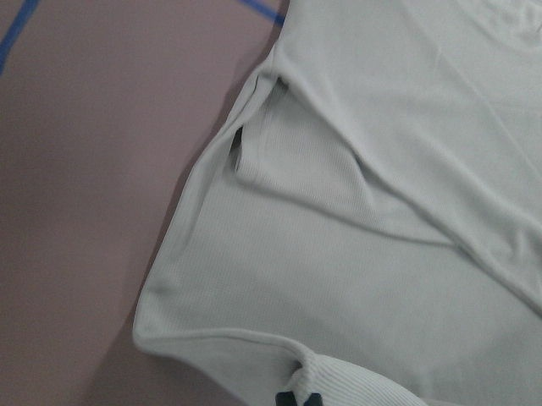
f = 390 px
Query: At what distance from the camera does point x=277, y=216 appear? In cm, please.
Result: ~32.2 cm
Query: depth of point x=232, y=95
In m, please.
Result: ~0.318 m
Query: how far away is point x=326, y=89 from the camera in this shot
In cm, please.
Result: ~34.6 cm
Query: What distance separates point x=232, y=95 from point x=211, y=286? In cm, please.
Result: ~15.2 cm
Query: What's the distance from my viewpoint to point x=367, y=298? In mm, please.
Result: ~342 mm
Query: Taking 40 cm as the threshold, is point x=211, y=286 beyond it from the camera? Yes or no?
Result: No
